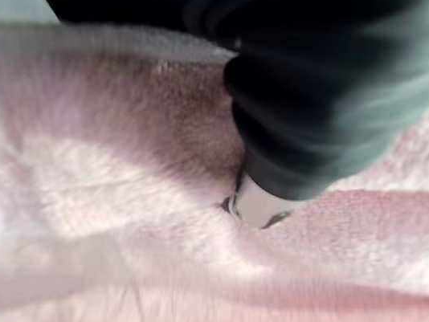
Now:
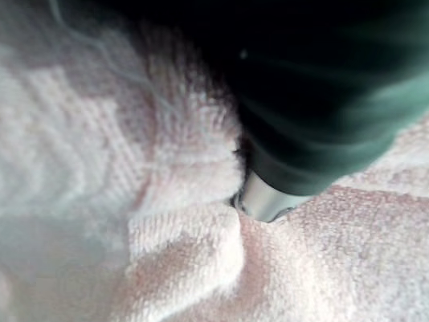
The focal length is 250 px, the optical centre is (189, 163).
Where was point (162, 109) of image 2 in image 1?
moved
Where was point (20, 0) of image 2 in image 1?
moved
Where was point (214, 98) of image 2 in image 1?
moved
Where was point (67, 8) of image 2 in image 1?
moved
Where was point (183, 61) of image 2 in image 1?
moved
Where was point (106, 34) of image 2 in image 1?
moved
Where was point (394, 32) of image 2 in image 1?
on the gripper
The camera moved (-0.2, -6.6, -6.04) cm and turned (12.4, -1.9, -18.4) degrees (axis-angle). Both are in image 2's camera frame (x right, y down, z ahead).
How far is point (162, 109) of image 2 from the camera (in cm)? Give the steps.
Match in image 1: it moved, so can't triangulate
Depth ≈ 8.2 cm
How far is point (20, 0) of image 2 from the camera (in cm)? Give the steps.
Match in image 1: it moved, so can't triangulate
Depth ≈ 6.8 cm
